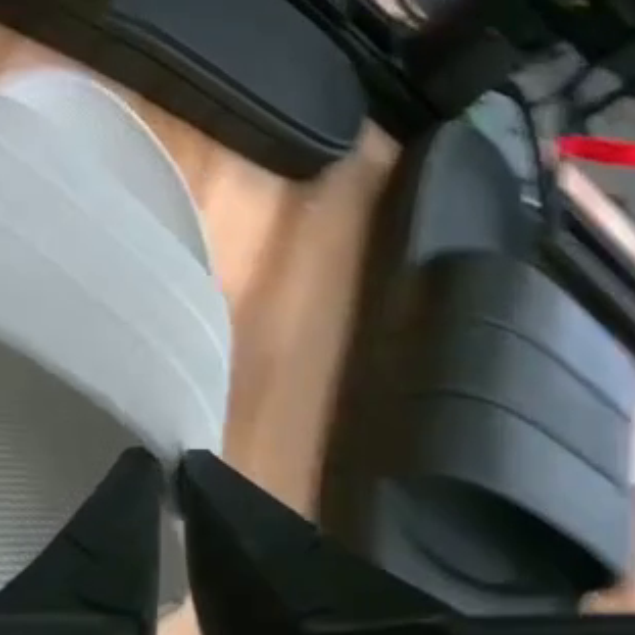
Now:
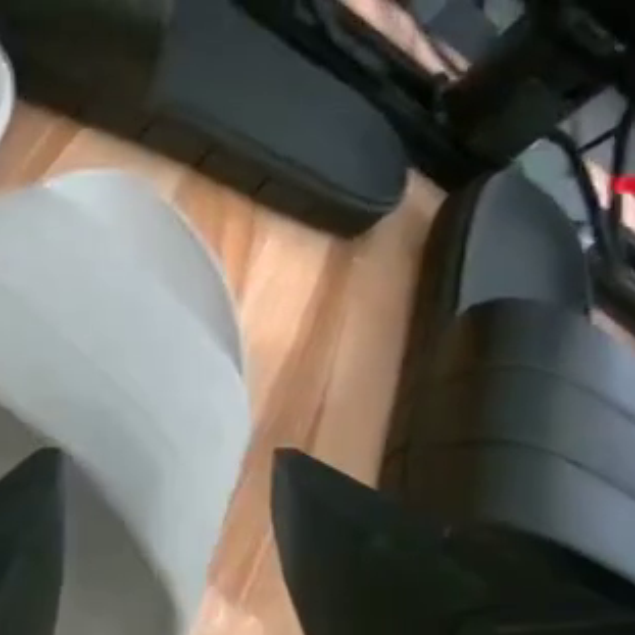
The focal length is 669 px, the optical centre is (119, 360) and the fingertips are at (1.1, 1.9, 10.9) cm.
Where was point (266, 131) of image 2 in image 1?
[226, 60]
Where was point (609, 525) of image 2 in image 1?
[543, 476]
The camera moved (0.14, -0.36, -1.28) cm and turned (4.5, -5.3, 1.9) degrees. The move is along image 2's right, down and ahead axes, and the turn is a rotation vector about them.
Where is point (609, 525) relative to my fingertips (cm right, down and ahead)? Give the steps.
Same point in image 1: (543, 476)
Lens distortion: small
Corrected for the turn = (543, 476) rotated by (-4.5, 5.3, -1.9) degrees = (649, 524)
Shift in x = 649 - 609 = 40 px
Pixels from centre = 649 - 119 = 530 px
Depth = (focal length · move right - pixels from centre · move ahead) / shift = (669 · 0.14 - 530 · (-1.28)) / 40 = (93.66 - (-678.4)) / 40 = 772.06 / 40 = 19.3 cm
Right of the camera ≈ 14.3 cm
Down from the camera ≈ 4.8 cm
Offset = (right, down, depth) - fingertips = (14.3, 4.8, 19.3) - (1.1, 1.9, 10.9) = (13.2, 2.9, 8.4) cm
If I closed now, would that point be between the fingertips? no
